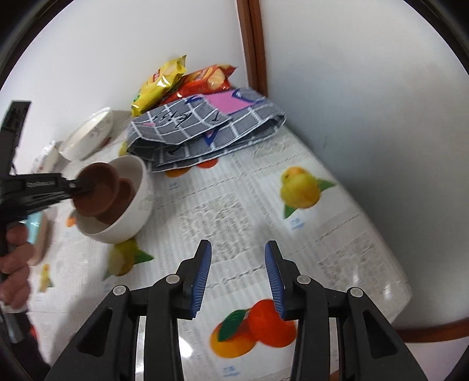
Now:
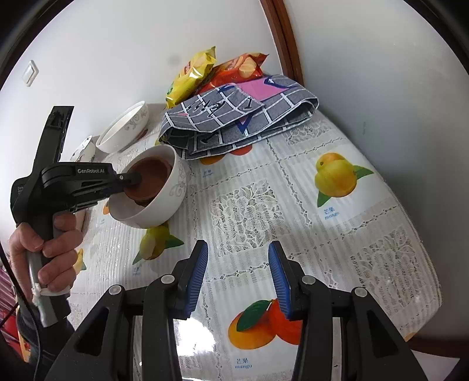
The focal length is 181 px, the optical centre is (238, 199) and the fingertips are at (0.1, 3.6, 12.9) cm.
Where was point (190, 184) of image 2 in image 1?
[156, 197]
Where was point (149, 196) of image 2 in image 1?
[116, 209]
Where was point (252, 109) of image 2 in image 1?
[219, 122]
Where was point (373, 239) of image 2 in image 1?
[339, 245]
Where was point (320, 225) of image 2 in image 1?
[287, 236]
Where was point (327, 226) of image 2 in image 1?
[295, 236]
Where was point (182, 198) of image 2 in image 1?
[149, 212]
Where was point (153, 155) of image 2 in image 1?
[119, 166]
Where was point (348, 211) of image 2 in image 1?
[313, 221]
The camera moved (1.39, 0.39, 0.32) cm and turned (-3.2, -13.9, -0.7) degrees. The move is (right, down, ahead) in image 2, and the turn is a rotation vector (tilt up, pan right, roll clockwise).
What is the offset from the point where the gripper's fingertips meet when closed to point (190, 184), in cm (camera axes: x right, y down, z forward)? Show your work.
Same point in image 1: (156, 197)
Lens distortion: too large to triangulate
Estimated depth ≈ 25.3 cm
Right of the camera ≈ -6.9 cm
Down from the camera ≈ -2.2 cm
From the fingertips = (right, down, depth) - fingertips = (-6.9, -2.2, 25.3) - (0.1, 3.6, 12.9) = (-7.0, -5.8, 12.4) cm
Between the fingers? no
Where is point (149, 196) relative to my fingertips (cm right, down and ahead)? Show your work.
Same point in image 1: (116, 209)
Lens distortion: too large to triangulate
Estimated depth ≈ 20.2 cm
Right of the camera ≈ -10.9 cm
Down from the camera ≈ -0.5 cm
From the fingertips = (right, down, depth) - fingertips = (-10.9, -0.5, 20.2) - (0.1, 3.6, 12.9) = (-11.0, -4.1, 7.3) cm
Between the fingers? no
